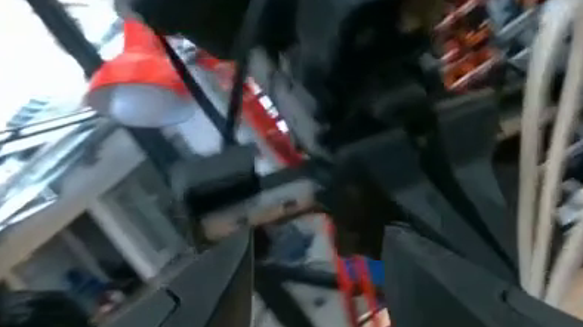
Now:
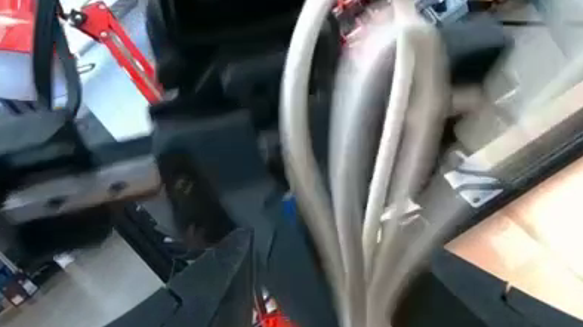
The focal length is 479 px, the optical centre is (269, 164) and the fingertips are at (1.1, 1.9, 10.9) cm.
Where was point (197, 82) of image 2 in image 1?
[347, 113]
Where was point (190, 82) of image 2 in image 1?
[339, 114]
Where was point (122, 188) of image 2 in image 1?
[293, 205]
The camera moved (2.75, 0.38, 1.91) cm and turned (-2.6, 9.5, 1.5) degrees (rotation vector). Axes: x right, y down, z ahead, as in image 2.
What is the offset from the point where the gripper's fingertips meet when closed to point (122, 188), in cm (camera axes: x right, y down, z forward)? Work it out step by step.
Same point in image 1: (293, 205)
Lens distortion: small
With the camera's turn undone = (293, 205) rotated by (2.6, -9.5, -1.5) degrees = (214, 184)
Disparity in x = 214 - 122 = 92 px
Pixels from centre = 214 - 269 = -55 px
Depth = (focal length * move right - pixels from centre * move ahead) / disparity = (479 * 2.75 - (-55) * 1.91) / 92 = (1317.25 - (-105.05)) / 92 = 1422.3 / 92 = 15.5 cm
Right of the camera = (x - centre x) * depth / focal length = (122 - 269) * 15.5 / 479 = -4.8 cm
Down from the camera = (y - centre y) * depth / focal length = (188 - 164) * 15.5 / 479 = 0.8 cm
From the fingertips = (right, down, depth) - fingertips = (-4.8, 0.8, 15.5) - (1.1, 1.9, 10.9) = (-5.9, -1.1, 4.6) cm
Between the fingers? no
